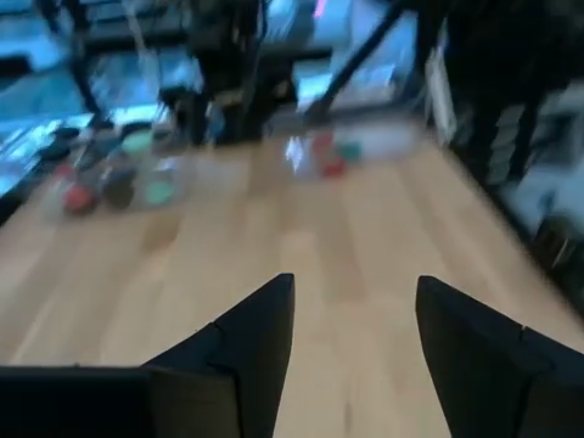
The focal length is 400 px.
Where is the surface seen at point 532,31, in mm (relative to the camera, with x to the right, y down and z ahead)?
(445, -348, 698)

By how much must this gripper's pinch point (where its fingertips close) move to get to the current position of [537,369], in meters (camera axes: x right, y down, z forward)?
(0.020, 0.002, -0.052)

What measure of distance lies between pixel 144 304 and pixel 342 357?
0.777 feet

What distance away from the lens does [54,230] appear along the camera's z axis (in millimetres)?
607

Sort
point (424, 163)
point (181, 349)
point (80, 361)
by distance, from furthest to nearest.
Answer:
1. point (424, 163)
2. point (80, 361)
3. point (181, 349)

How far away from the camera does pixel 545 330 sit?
1.159 feet

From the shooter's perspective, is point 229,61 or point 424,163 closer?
point 229,61

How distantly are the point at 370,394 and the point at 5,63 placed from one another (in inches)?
89.05

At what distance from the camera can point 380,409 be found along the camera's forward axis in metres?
0.320

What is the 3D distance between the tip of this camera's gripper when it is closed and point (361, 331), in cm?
29.5

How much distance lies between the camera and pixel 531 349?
0.062 metres

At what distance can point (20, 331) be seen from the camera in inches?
17.76

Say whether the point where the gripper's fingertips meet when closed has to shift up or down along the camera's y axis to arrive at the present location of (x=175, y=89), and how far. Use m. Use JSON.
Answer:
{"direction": "up", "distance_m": 0.195}

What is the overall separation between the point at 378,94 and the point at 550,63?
32.1cm

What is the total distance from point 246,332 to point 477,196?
0.536 meters

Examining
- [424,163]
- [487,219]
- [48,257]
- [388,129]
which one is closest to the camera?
[487,219]

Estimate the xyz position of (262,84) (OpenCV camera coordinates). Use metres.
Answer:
(-0.037, -0.170, 0.505)

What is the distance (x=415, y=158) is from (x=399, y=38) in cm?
24.2

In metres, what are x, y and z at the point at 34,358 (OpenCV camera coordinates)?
(-0.264, 0.144, 0.418)

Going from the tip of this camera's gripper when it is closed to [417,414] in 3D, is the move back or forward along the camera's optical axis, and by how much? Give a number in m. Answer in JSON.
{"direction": "forward", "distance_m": 0.204}

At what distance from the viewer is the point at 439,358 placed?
0.285 feet

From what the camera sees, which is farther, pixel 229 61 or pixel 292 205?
pixel 292 205

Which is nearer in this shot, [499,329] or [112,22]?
[499,329]

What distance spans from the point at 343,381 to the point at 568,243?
260 millimetres

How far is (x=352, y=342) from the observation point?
1.233 ft

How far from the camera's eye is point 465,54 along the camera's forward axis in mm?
773

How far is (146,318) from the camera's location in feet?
1.445
